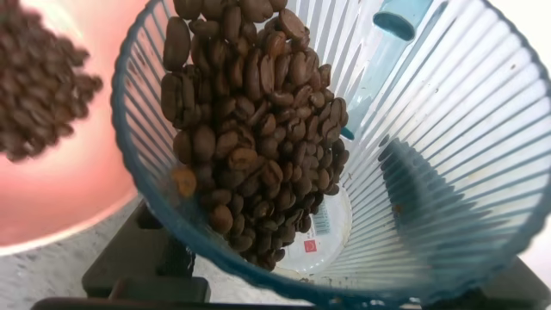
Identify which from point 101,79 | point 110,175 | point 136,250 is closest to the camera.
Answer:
point 136,250

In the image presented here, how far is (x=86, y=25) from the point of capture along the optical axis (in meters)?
0.155

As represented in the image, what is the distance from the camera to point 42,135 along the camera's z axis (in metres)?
0.147

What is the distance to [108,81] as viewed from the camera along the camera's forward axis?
0.164 m

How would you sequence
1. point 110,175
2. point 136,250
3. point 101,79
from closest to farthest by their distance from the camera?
point 136,250 → point 110,175 → point 101,79

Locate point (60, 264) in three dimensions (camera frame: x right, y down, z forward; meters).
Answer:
(-0.129, 0.065, 0.167)

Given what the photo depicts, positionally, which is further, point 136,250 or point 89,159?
point 89,159

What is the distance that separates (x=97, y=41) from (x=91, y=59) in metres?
0.011

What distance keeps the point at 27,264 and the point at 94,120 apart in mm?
89

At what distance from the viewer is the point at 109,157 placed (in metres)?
0.151

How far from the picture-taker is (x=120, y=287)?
0.203 ft

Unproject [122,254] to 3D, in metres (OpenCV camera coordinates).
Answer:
(-0.039, 0.025, 0.071)

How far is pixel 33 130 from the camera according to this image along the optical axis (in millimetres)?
144

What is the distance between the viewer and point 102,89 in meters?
0.165

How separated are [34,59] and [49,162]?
0.178 ft

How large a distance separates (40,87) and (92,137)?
0.035 m

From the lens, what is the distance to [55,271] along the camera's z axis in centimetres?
16.6

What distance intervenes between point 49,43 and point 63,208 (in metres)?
0.092

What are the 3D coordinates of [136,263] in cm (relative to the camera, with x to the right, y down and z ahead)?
(-3.4, 2.6, 6.9)

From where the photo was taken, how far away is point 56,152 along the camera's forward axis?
151mm

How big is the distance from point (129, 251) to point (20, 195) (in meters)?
0.101

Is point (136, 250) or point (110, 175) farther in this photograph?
point (110, 175)
